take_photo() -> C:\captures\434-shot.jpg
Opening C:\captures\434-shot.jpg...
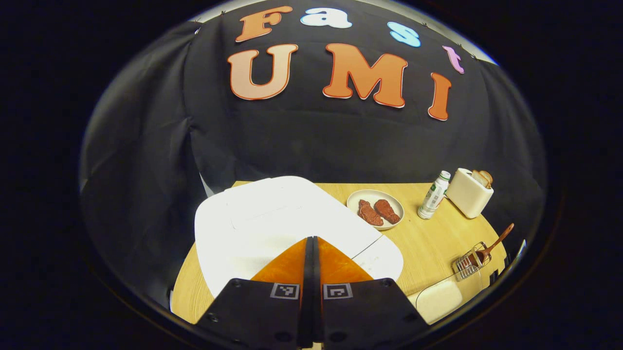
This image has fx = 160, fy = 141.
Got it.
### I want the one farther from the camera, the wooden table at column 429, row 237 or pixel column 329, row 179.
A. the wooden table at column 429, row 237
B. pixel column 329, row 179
B

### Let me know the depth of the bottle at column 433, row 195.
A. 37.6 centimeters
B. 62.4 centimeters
A

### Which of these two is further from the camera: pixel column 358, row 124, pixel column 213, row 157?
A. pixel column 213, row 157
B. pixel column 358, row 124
A

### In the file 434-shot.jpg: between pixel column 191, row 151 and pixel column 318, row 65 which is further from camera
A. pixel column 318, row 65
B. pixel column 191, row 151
B

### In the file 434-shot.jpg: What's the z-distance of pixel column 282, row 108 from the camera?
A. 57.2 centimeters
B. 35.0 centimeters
A

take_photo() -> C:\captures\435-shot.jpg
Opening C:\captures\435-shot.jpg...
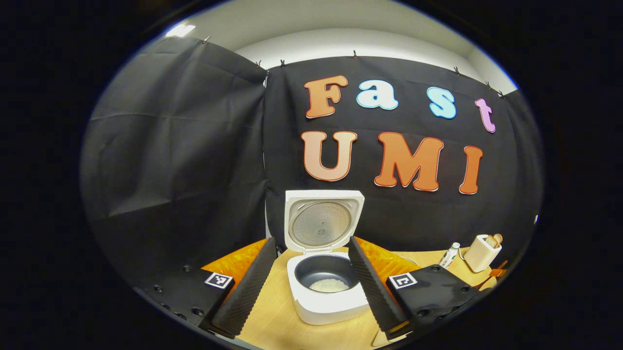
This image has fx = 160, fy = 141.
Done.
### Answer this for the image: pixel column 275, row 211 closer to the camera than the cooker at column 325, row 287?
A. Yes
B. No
B

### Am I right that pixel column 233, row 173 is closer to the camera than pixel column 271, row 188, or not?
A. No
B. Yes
B

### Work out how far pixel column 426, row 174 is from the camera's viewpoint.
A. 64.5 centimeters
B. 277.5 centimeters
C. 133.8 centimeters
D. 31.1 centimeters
A

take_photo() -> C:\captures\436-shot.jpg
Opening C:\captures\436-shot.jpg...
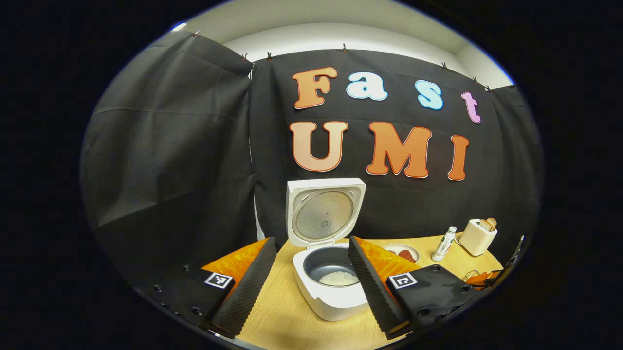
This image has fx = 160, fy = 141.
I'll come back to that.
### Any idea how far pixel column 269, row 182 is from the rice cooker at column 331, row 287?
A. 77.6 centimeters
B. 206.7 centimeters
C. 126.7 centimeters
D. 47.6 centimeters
A

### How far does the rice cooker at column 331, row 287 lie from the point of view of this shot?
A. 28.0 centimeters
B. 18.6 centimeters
A

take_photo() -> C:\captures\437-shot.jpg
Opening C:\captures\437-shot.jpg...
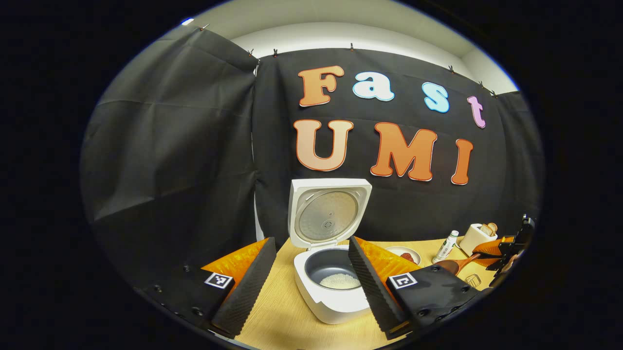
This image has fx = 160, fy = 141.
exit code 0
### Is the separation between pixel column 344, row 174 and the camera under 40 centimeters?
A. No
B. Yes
A

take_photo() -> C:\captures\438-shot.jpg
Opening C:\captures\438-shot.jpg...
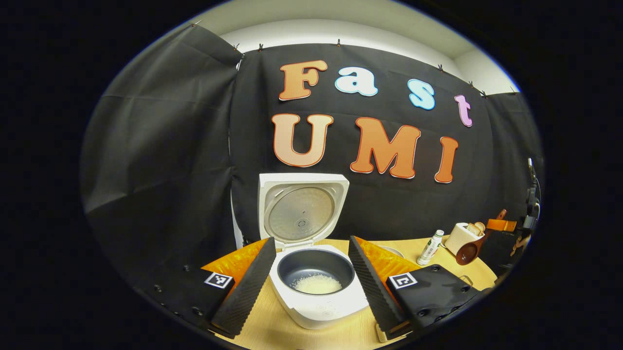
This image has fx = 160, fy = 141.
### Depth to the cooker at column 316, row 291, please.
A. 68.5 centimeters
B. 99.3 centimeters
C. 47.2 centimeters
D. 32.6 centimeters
D

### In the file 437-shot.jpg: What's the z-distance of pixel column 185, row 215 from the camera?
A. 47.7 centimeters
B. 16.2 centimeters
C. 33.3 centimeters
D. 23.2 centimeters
A

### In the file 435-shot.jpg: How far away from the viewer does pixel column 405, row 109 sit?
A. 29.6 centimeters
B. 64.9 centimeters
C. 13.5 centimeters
B

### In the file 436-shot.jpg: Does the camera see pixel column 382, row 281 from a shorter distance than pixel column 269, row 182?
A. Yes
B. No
A

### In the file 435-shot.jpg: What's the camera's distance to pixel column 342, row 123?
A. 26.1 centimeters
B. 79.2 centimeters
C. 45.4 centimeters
B

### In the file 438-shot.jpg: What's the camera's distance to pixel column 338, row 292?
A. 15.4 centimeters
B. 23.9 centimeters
B

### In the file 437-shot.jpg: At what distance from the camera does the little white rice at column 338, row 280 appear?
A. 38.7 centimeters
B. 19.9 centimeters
A

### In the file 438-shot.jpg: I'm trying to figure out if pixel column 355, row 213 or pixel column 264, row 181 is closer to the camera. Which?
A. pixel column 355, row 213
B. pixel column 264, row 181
B

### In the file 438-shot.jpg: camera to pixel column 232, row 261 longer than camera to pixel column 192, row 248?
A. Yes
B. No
B

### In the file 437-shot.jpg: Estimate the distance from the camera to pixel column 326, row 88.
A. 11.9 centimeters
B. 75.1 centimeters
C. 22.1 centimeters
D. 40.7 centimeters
B

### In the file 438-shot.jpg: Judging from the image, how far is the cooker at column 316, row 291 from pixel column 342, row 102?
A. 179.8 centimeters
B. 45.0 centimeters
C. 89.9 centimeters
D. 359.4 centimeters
C

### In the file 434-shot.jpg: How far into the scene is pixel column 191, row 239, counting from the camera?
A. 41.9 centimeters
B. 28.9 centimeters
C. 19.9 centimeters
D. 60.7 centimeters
D

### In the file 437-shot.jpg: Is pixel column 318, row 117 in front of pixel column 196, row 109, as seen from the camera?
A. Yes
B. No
B

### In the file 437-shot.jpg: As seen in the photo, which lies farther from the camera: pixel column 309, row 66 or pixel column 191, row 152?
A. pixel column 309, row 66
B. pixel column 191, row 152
A

